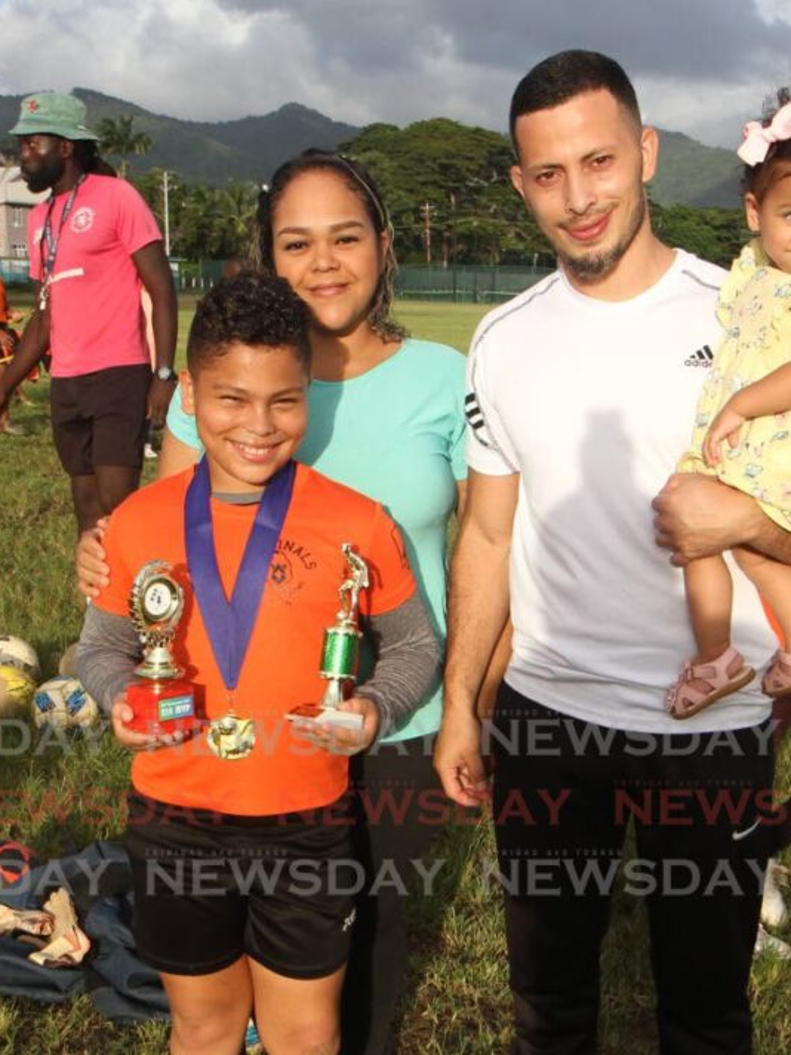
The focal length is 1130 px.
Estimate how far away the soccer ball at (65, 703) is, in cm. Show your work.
Edge pixels: (32, 708), (98, 708)
Actual span ≈ 29.7 cm
Apparent span = 98 - 32 = 66 px
Depth = focal length · actual span / apparent span = 1130 · 29.7 / 66 = 508.5 cm
